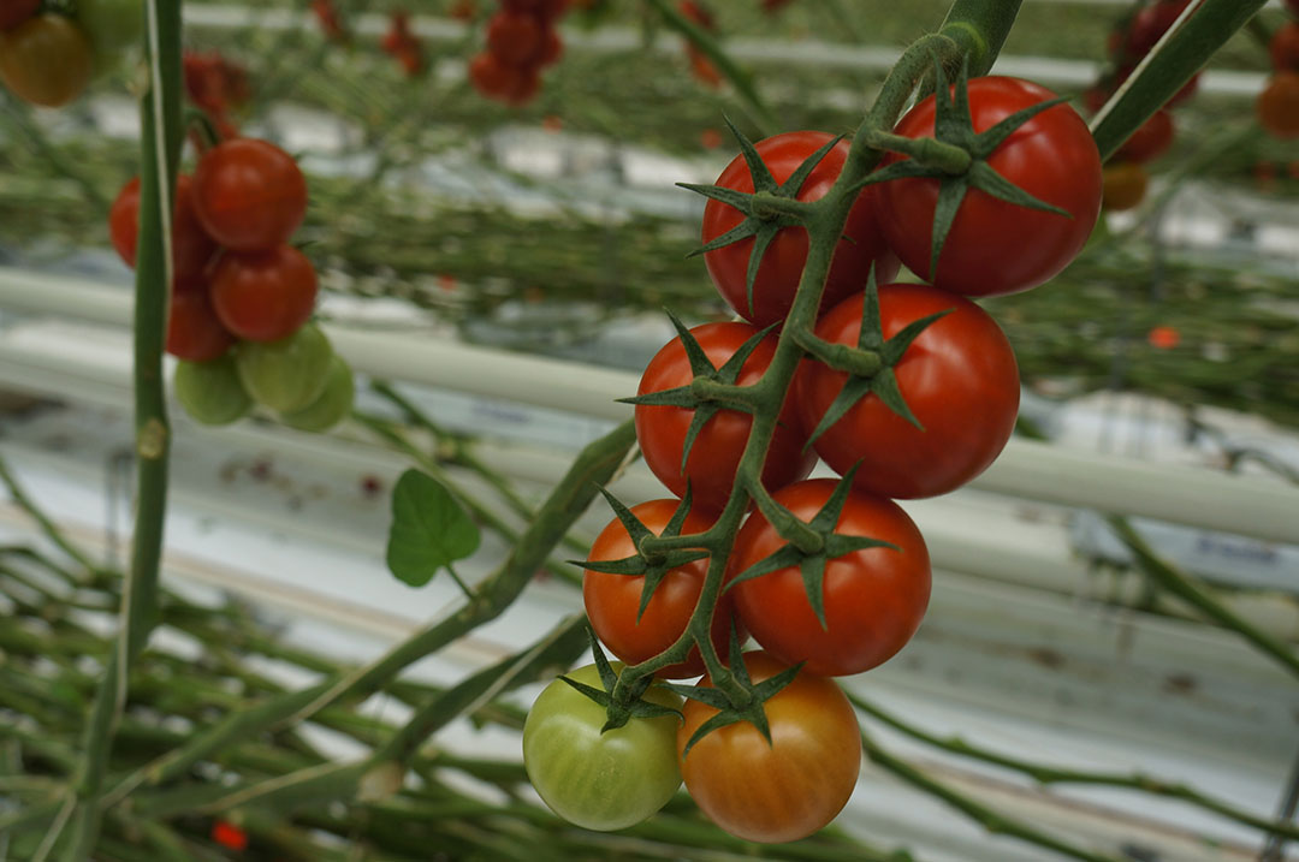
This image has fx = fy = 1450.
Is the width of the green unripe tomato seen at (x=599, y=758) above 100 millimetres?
No
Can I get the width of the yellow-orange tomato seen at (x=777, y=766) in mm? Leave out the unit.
46
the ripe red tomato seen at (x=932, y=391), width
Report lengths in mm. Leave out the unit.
55
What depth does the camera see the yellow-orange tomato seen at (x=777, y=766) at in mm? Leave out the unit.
365
